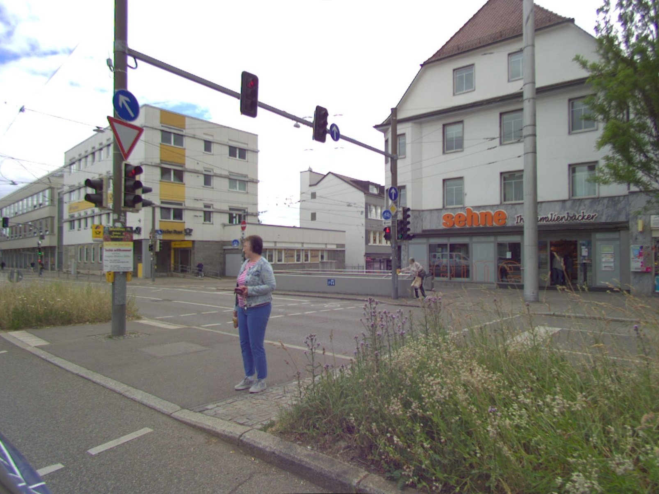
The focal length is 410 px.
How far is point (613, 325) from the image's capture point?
10.1 meters

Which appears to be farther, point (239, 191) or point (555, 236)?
point (239, 191)

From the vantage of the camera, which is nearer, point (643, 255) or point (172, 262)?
point (643, 255)

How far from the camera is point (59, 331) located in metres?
8.28

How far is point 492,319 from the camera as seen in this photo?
11.0 meters

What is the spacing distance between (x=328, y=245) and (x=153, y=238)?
21878 mm

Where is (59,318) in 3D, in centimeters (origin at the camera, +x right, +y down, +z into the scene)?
(-609, 155, 927)

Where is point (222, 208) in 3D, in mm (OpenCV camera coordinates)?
(-10812, -3855, 41675)

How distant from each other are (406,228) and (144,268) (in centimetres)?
2748

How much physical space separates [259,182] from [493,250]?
29897mm

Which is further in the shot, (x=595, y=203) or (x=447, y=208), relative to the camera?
(x=447, y=208)

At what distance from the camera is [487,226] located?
828 inches

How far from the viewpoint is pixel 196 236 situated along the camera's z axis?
130ft

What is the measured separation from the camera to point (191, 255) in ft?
146

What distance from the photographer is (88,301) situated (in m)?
9.78

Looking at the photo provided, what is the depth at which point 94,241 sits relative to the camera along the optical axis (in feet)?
137

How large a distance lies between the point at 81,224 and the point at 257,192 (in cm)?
2119

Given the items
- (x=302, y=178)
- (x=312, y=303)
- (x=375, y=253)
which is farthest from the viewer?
(x=302, y=178)

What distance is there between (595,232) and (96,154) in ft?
152

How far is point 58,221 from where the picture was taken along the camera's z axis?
189 ft

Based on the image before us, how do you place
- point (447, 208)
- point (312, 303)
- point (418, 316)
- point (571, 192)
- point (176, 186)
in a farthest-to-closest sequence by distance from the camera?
point (176, 186) → point (447, 208) → point (571, 192) → point (312, 303) → point (418, 316)

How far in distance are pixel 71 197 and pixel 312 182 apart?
3206cm

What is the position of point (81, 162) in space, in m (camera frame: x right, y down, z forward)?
(-29.49, -9.72, 48.77)
